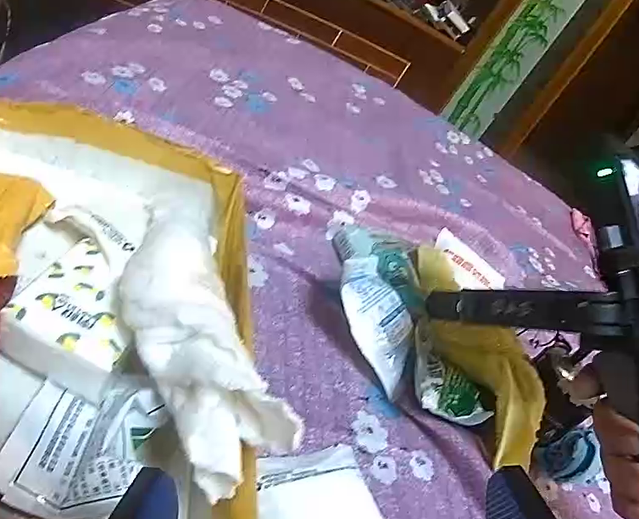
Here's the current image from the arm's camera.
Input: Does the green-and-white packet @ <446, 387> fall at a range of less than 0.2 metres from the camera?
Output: No.
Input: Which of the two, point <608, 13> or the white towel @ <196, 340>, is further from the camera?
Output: Point <608, 13>.
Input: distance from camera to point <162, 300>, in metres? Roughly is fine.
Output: 0.18 metres from the camera.
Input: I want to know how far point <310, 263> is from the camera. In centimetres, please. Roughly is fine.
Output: Looks like 35 centimetres.
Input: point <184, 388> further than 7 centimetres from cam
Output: Yes.
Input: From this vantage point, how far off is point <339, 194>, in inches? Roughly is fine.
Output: I'd estimate 16 inches.
